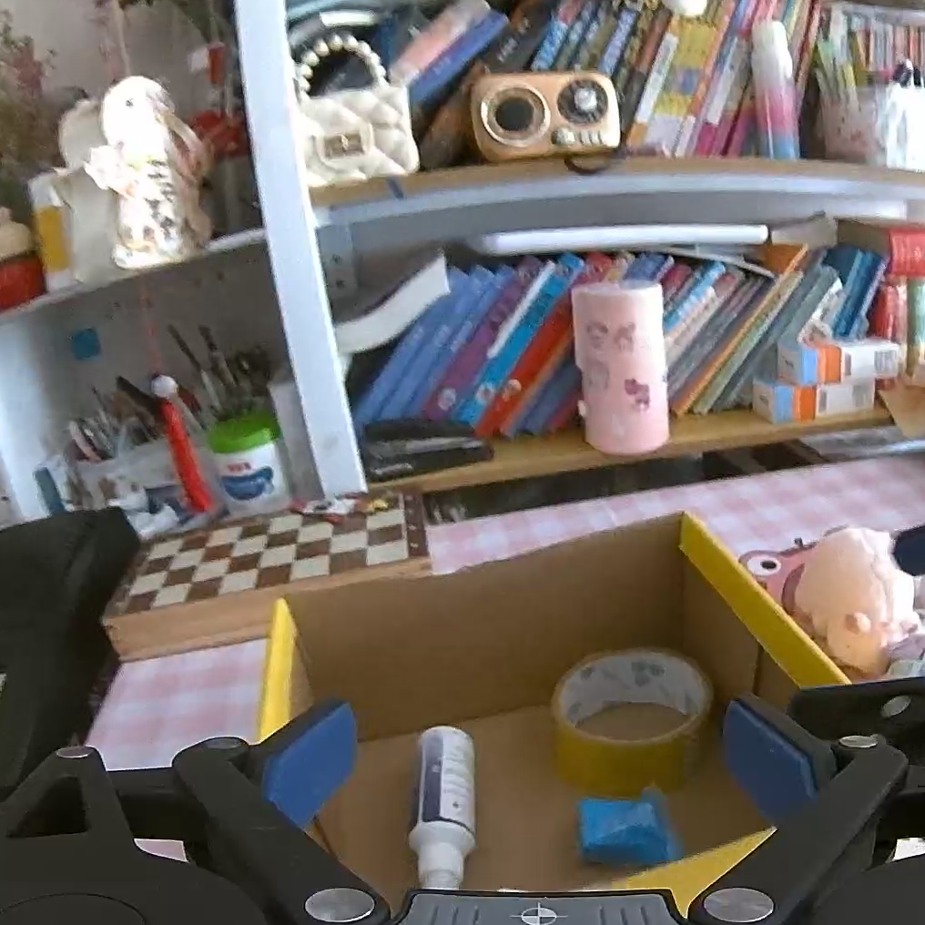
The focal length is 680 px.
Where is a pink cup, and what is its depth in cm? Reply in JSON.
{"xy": [617, 318], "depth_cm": 59.1}
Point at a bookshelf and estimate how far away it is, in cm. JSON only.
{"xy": [521, 458], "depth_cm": 67.2}
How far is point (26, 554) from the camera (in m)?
0.549
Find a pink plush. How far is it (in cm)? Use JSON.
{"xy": [855, 597], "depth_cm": 38.9}
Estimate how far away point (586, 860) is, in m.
0.311
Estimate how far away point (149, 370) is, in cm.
75.8
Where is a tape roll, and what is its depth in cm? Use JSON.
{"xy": [617, 746], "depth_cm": 32.9}
